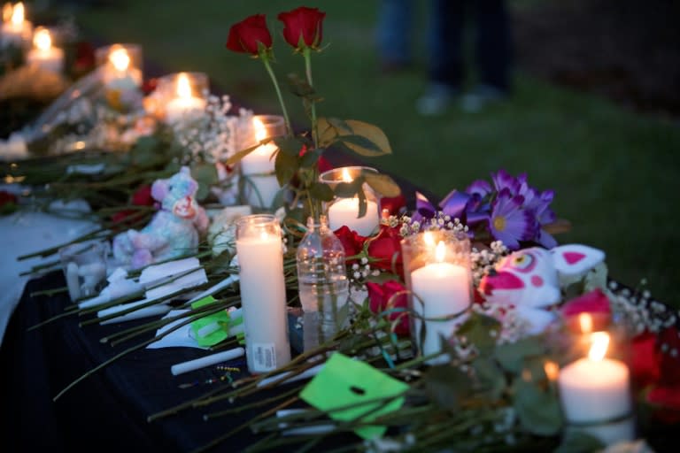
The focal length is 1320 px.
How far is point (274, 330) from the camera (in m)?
1.723
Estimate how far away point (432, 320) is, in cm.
163.6
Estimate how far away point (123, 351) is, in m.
1.847
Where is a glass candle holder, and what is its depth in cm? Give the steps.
Position in the image: (263, 291)
Endpoints: (256, 215), (268, 371)
Size in pixels = √((268 - 256)² + (371 - 215)²) = 156 px
Physical size ≈ 20.4 cm
Depth = focal length · physical size / size in pixels = 1320 · 20.4 / 156 = 172.6 cm
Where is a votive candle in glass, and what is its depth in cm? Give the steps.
Position in the image: (436, 287)
Endpoints: (433, 363), (438, 230)
Size in pixels = √((438 - 433)² + (363 - 230)²) = 133 px
Physical size ≈ 16.7 cm
Depth = focal length · physical size / size in pixels = 1320 · 16.7 / 133 = 165.7 cm
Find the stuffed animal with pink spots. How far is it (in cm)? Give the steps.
Position in the image: (537, 280)
Endpoints: (489, 302), (601, 250)
Size in pixels = √((601 - 489)² + (302 - 250)²) = 123 px
Physical size ≈ 15.6 cm
Depth = focal length · physical size / size in pixels = 1320 · 15.6 / 123 = 167.4 cm
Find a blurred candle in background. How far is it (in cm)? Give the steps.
Position in the image: (45, 52)
Endpoints: (35, 29), (54, 72)
Size in pixels = √((54 - 35)² + (72 - 29)²) = 47 px
Physical size ≈ 12.3 cm
Depth = focal length · physical size / size in pixels = 1320 · 12.3 / 47 = 345.4 cm
